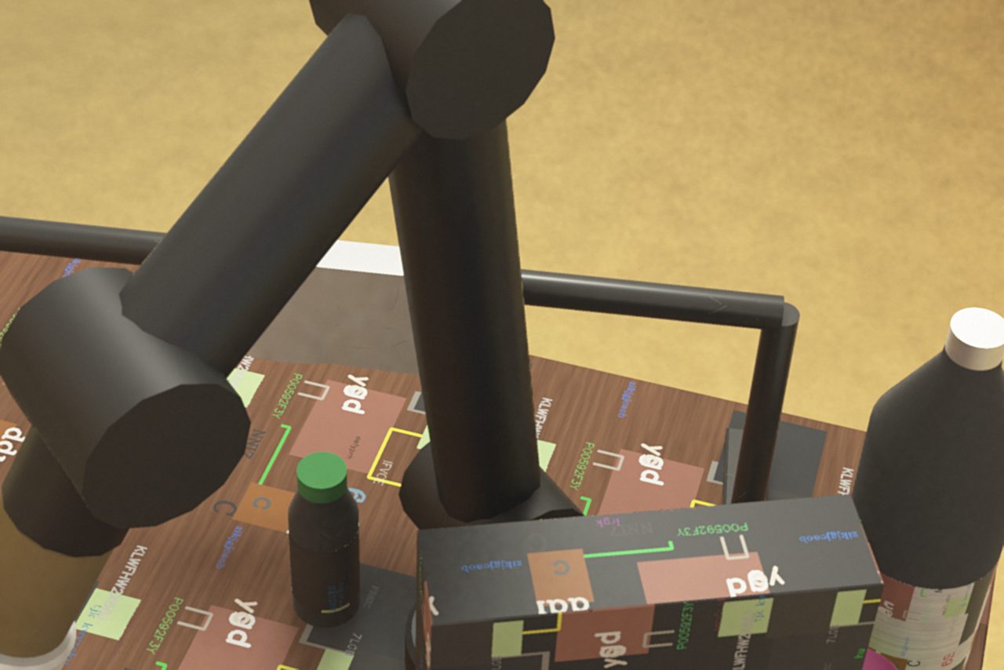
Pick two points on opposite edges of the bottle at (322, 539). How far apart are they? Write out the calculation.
Real size ≈ 4.2 cm
Opposite edges: (289, 540), (359, 538)
Size in the image = √((359 − 289)² + (540 − 538)²) = 70 px
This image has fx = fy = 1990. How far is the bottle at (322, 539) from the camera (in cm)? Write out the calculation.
Depth = focal length × real size / size in the image = 1990 × 4.2 / 70 = 119.4 cm
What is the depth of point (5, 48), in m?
2.97
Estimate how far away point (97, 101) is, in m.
2.88
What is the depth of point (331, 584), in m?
1.23
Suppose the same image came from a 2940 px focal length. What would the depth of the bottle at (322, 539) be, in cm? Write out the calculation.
Depth = focal length × real size / size in the image = 2940 × 4.2 / 70 = 176.4 cm
